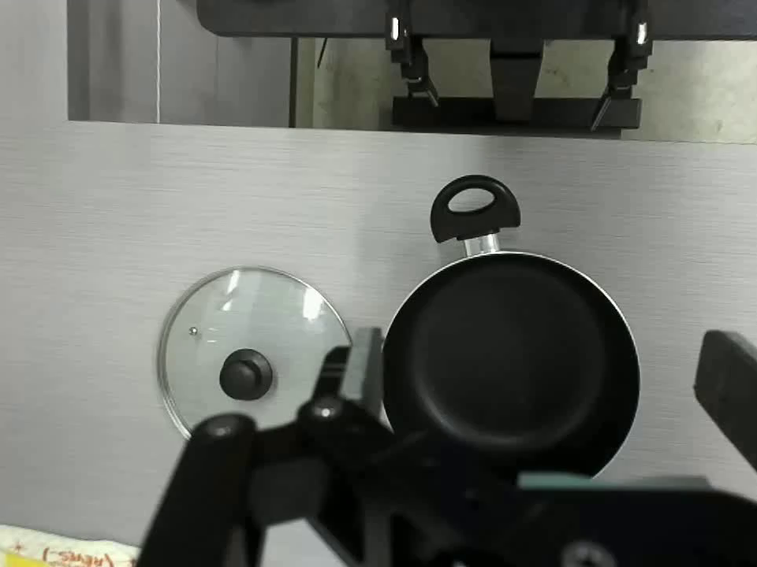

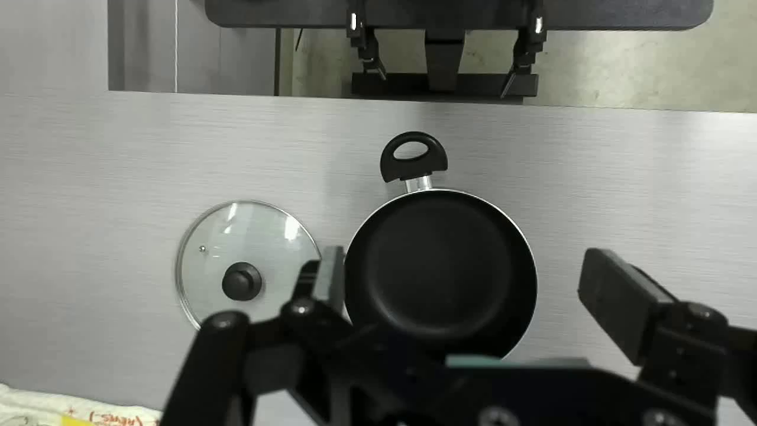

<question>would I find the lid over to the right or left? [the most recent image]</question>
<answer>left</answer>
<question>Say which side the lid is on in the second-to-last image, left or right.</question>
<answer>left</answer>
